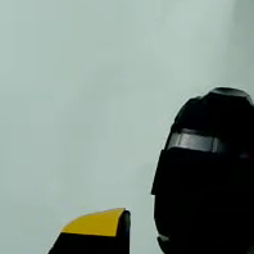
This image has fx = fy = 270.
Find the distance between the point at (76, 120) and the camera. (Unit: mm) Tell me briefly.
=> Measured from the camera, the point at (76, 120) is 224 millimeters away.
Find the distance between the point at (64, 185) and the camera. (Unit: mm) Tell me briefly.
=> Measured from the camera, the point at (64, 185) is 207 millimeters away.
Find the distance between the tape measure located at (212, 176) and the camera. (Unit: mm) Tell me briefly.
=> Measured from the camera, the tape measure located at (212, 176) is 90 millimeters away.
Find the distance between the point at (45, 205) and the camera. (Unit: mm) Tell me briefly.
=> Measured from the camera, the point at (45, 205) is 206 millimeters away.
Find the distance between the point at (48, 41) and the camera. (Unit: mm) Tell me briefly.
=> Measured from the camera, the point at (48, 41) is 273 millimeters away.
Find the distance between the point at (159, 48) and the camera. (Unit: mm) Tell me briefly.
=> Measured from the camera, the point at (159, 48) is 225 millimeters away.
